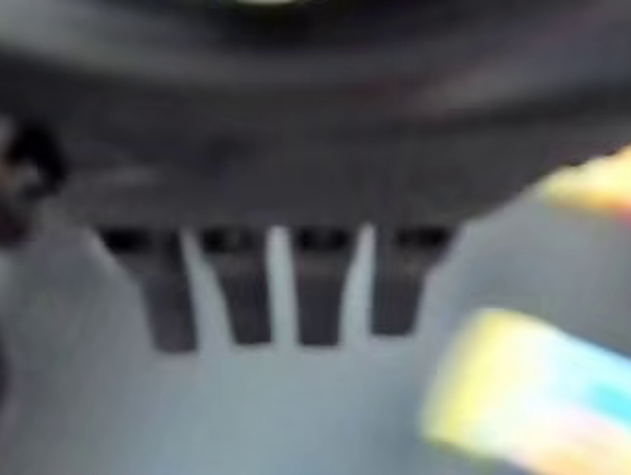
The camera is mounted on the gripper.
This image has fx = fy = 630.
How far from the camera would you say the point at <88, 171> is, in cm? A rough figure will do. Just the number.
7
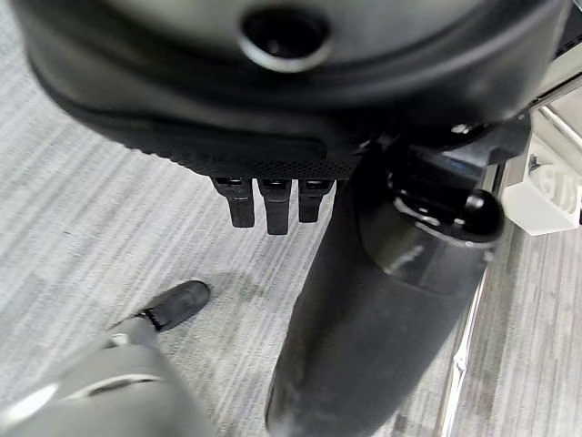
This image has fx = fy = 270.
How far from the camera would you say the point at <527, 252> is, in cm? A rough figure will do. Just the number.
100
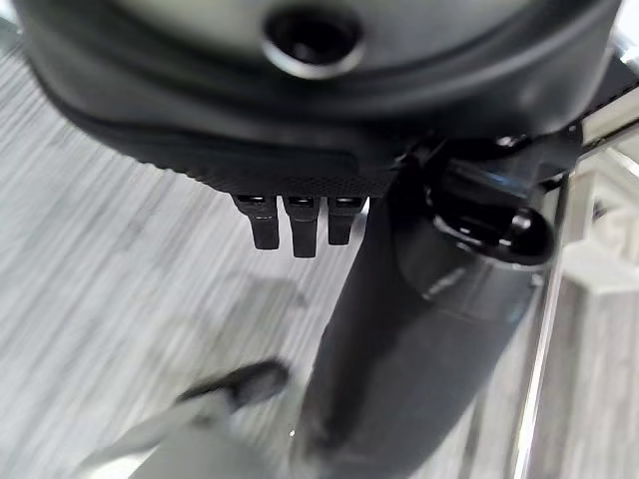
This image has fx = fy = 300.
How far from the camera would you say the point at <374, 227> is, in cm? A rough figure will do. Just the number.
7
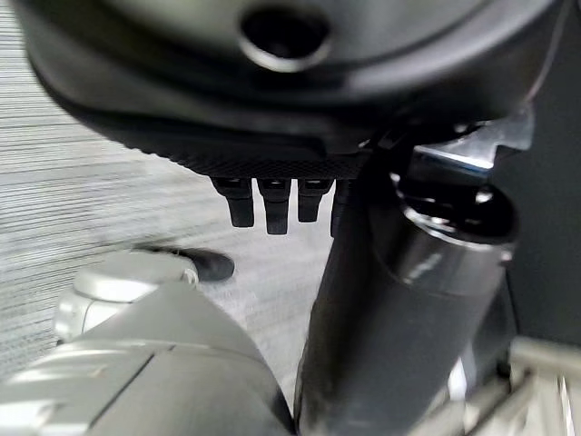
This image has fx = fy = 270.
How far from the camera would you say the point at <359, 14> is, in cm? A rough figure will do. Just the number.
4
